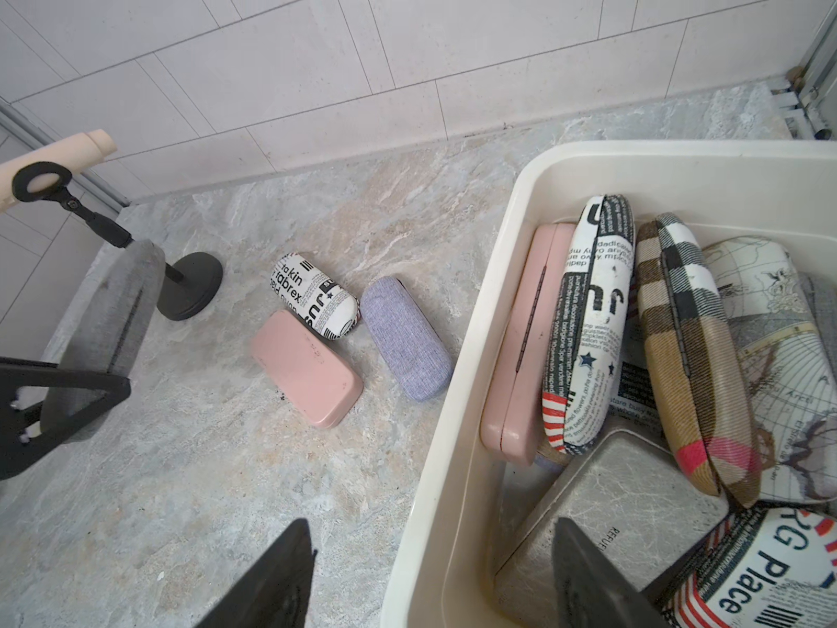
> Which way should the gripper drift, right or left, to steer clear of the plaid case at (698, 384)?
left
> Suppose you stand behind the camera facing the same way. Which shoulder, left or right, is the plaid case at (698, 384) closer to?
right
